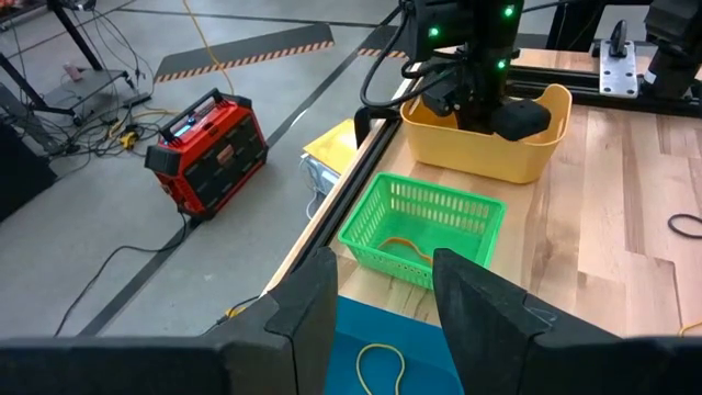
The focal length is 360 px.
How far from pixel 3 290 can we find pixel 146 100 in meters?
1.50

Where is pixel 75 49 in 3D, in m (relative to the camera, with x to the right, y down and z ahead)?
(-2.499, -1.351, 3.146)

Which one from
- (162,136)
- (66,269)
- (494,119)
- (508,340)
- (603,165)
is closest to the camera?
(508,340)

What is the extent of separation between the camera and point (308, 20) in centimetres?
318.8

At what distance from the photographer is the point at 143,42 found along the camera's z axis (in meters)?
3.33

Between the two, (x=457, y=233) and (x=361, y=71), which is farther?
(x=361, y=71)

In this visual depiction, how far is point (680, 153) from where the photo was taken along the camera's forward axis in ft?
1.53

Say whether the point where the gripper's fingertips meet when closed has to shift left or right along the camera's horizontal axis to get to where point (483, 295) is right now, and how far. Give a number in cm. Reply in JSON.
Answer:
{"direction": "right", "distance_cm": 1.7}

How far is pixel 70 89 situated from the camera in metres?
2.54

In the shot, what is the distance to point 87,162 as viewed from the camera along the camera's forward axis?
213.1cm

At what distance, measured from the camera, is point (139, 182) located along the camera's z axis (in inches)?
76.02

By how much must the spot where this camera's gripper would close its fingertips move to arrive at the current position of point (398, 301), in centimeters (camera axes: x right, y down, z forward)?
(3.7, 8.8, 27.0)

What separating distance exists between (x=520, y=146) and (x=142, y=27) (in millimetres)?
4338

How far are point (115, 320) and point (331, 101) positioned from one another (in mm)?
1593

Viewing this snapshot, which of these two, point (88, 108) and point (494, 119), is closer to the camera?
point (494, 119)

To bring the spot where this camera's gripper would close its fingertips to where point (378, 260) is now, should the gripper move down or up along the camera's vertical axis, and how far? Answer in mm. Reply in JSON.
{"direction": "down", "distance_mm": 43}

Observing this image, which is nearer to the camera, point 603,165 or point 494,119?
point 494,119

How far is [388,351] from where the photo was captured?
342mm

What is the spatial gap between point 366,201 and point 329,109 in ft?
6.07

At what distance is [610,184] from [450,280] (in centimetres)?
46.9

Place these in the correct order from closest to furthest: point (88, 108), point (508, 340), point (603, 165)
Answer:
point (508, 340), point (603, 165), point (88, 108)

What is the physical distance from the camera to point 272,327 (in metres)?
0.06

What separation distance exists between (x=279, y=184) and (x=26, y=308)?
1.16 m

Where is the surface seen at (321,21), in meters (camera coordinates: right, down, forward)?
(-0.285, -1.588, 3.130)

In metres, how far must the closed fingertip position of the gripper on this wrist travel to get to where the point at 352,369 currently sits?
0.27

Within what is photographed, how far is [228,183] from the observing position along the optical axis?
1680 mm

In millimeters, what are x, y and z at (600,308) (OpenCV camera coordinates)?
(242, 106, 345)
